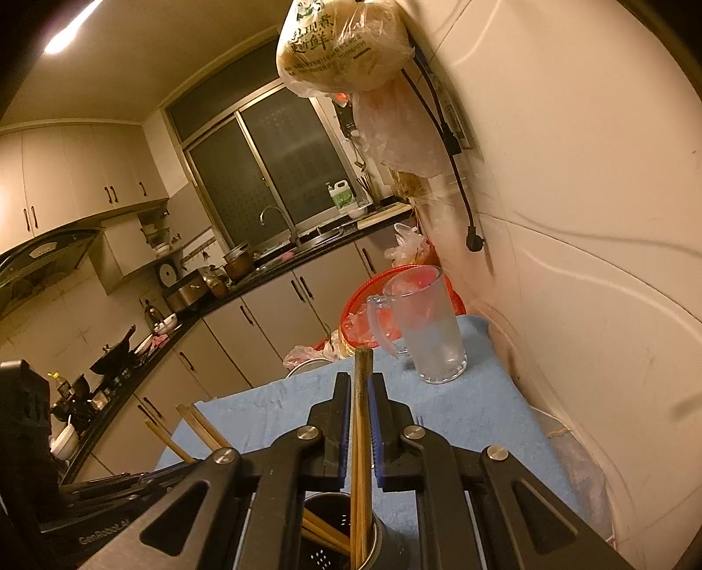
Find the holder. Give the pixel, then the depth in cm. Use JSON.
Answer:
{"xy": [377, 532], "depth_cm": 13.0}

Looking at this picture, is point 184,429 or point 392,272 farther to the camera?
point 392,272

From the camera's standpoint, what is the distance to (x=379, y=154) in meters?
0.483

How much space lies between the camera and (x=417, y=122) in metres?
0.417

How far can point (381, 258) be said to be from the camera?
1.370 metres

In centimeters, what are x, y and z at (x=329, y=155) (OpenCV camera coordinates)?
(-18.7, -111.4, 171.4)

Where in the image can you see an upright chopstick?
(363, 394)

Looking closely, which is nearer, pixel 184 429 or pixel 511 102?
pixel 511 102

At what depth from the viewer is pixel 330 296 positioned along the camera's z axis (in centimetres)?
147.6

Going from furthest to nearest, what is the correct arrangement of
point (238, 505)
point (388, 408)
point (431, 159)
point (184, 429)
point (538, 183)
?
point (184, 429), point (431, 159), point (538, 183), point (388, 408), point (238, 505)

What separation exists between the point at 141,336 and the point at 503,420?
211.2 centimetres

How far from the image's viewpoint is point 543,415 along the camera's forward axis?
0.409 metres

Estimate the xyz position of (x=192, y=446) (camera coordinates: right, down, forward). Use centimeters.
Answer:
(-34.3, 28.7, 44.0)

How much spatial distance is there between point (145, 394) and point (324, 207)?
1.660 meters

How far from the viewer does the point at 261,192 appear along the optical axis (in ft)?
5.956

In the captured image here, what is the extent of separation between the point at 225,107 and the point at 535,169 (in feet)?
7.410

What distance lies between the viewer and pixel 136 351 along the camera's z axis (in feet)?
4.445

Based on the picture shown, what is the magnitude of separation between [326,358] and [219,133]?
1.947 metres

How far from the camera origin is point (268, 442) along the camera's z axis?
387 mm
